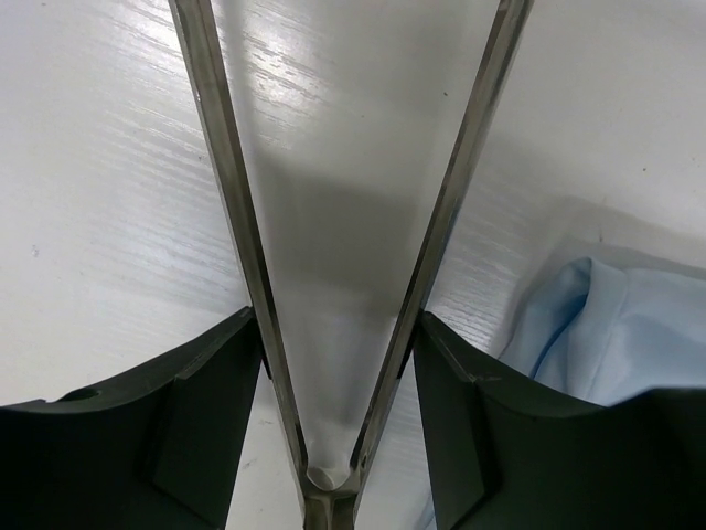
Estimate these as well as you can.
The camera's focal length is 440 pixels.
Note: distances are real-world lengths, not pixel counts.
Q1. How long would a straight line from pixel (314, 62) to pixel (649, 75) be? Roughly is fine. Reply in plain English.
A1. 9 cm

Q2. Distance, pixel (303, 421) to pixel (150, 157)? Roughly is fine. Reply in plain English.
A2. 11 cm

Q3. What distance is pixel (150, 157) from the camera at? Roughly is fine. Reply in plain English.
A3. I'd say 13 cm.

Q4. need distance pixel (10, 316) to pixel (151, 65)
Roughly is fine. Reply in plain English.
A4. They're about 10 cm apart.

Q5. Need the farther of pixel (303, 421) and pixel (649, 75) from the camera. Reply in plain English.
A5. My answer is pixel (303, 421).

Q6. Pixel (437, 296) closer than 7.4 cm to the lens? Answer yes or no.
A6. No

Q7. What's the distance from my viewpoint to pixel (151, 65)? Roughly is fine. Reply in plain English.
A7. About 12 cm from the camera.

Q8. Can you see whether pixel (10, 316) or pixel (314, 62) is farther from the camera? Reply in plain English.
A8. That would be pixel (10, 316).

